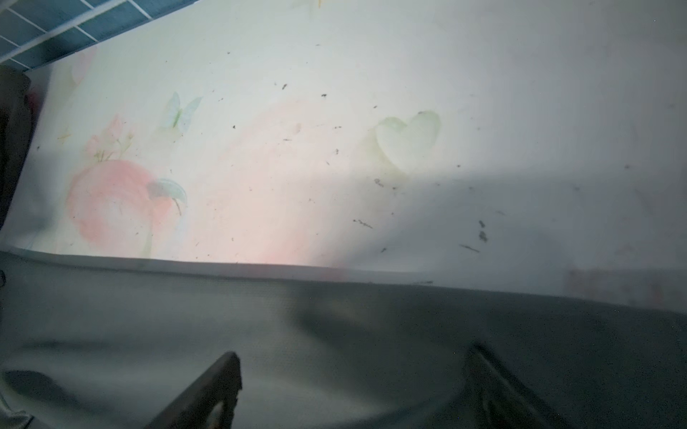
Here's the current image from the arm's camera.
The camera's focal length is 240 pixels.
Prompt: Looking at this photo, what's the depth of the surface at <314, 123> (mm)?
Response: 152 mm

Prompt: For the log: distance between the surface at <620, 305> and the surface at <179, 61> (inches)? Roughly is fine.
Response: 13 in

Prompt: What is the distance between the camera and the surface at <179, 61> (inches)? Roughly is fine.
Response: 9 in

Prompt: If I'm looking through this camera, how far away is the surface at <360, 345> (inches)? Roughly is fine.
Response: 4 in

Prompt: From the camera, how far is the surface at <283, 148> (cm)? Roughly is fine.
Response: 16 cm

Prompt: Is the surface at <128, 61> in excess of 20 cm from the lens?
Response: yes

